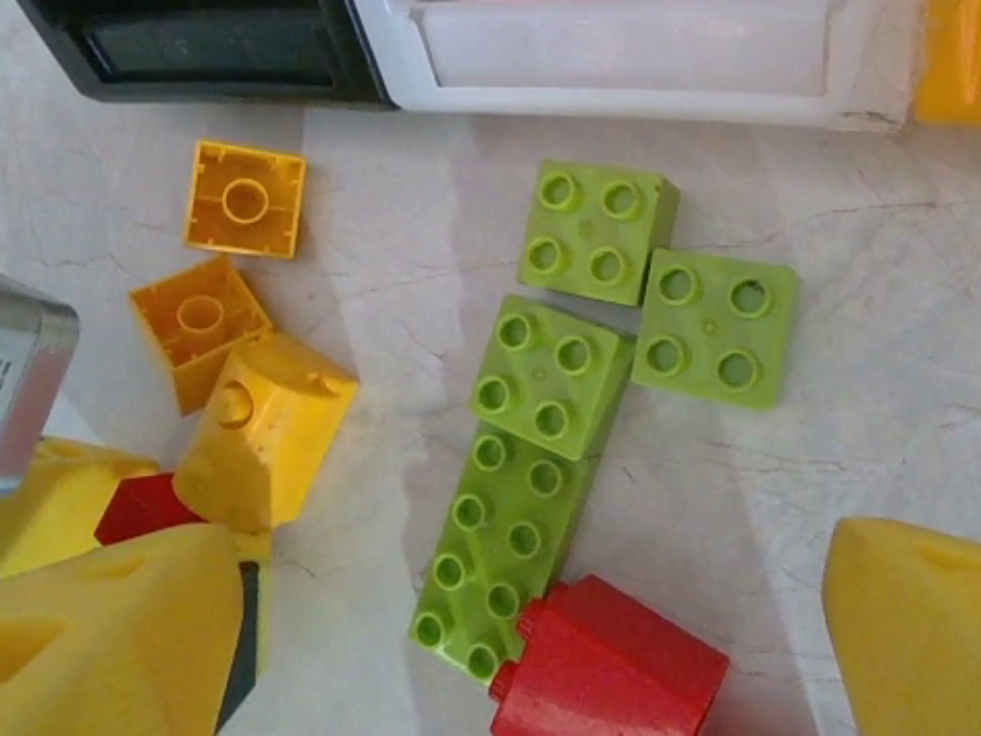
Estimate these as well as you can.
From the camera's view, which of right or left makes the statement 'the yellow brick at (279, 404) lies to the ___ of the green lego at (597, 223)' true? left
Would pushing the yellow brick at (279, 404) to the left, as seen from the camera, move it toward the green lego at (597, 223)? no
